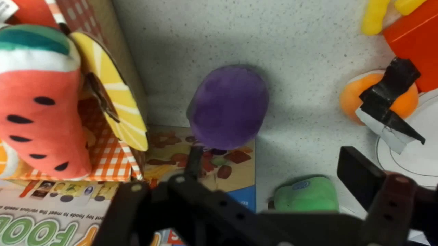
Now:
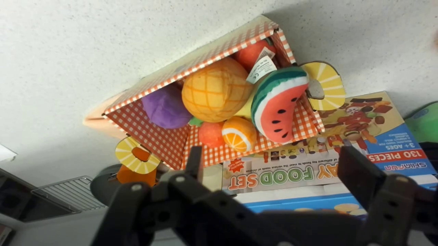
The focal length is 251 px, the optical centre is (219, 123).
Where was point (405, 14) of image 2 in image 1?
[309, 33]
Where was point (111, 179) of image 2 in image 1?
out of view
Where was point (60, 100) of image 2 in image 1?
out of view
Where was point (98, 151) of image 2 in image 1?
out of view
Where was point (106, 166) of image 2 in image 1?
out of view
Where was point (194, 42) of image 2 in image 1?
out of view
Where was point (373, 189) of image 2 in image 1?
on the gripper
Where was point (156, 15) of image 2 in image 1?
out of view
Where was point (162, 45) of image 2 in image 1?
out of view
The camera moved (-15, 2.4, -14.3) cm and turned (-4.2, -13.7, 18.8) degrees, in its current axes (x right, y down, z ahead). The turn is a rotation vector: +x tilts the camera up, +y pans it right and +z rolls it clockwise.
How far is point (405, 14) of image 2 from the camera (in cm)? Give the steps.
Match in image 1: (309, 33)
Lens distortion: small
Corrected for the turn = (309, 33) rotated by (4.2, 13.7, -18.8) degrees = (344, -39)
Shift in x = 344 − 405 = -61 px
Pixels from centre = 344 − 219 = 125 px
Depth = (focal length × move right − pixels from centre × move ahead) / shift = (251 × (-15) − 125 × (-14.3)) / (-61) = (-3765 − (-1787.5)) / (-61) = -1977.5 / (-61) = 32.4 cm
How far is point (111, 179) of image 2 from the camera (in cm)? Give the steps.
Match in image 1: out of view, so can't triangulate
Depth ≈ 63.3 cm
